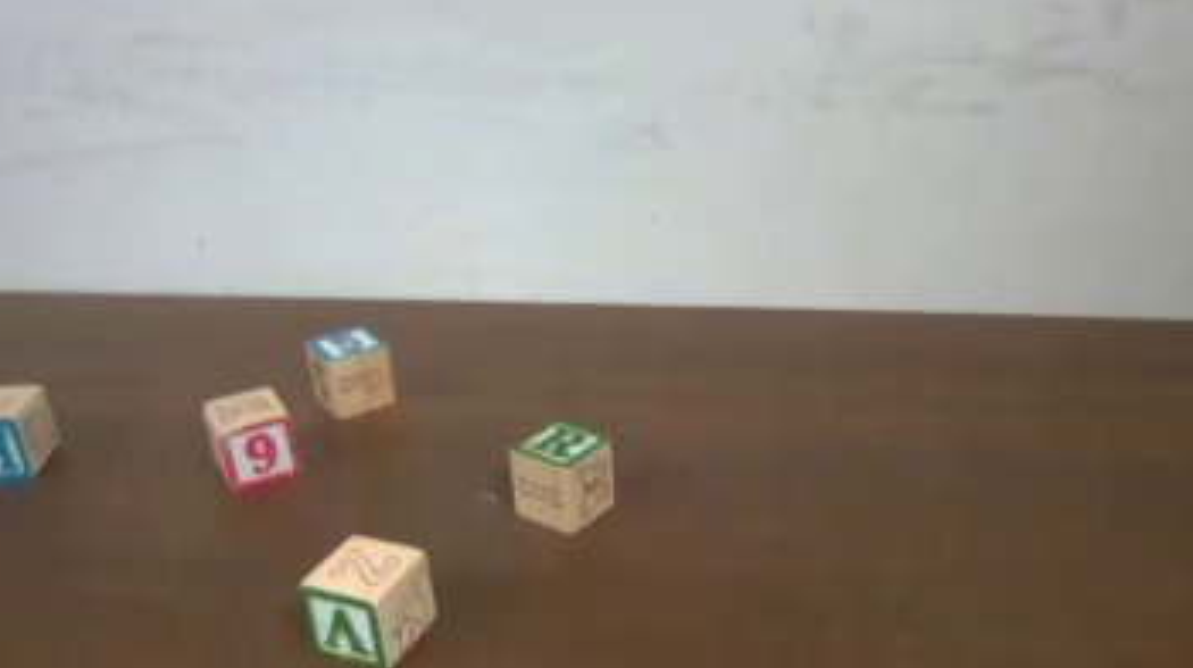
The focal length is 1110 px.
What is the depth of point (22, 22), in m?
0.584
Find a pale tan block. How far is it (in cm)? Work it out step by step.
Pixel: (369, 587)
Endpoints: (301, 586), (434, 615)
Size in pixels = √((434 - 301)² + (615 - 586)²) = 136 px
Physical size ≈ 4.5 cm
Distance = focal length × physical size / size in pixels = 1110 × 4.5 / 136 = 36.7 cm
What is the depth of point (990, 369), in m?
0.560
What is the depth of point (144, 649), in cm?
37.8
